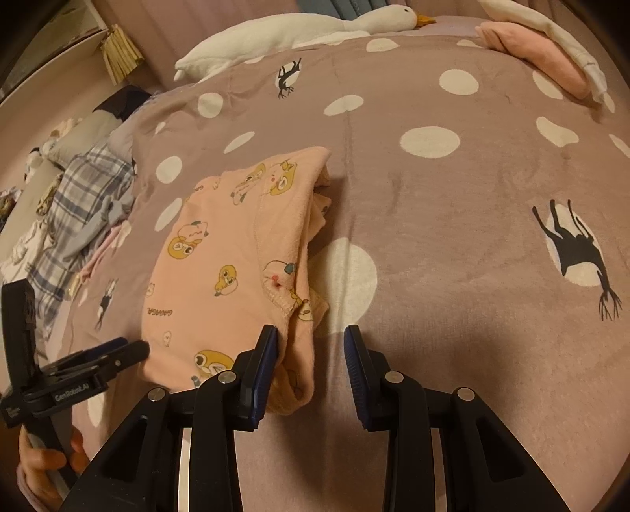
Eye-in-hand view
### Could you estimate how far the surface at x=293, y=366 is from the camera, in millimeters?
119 millimetres.

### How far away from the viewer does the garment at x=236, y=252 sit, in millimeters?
179 millimetres.

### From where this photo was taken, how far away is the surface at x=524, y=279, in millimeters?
107 millimetres.

